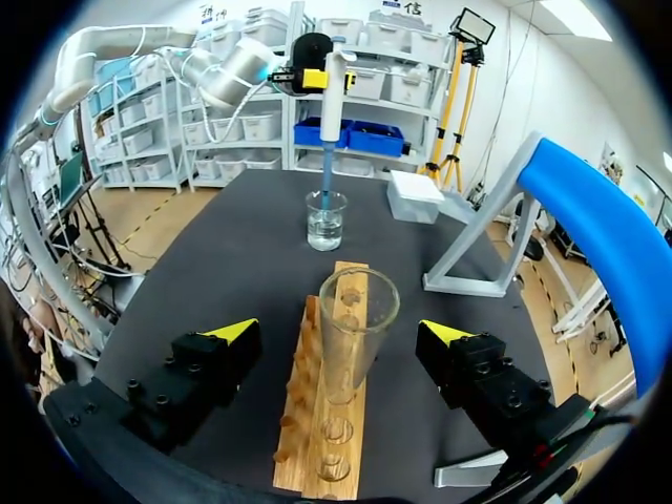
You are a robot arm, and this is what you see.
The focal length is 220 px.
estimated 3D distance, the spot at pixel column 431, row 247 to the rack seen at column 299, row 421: 0.364 metres
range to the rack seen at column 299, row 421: 0.160 metres
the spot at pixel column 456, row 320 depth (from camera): 0.278 metres
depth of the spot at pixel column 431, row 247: 0.404 metres
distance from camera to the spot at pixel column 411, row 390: 0.204 metres
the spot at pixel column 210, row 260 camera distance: 0.330 metres
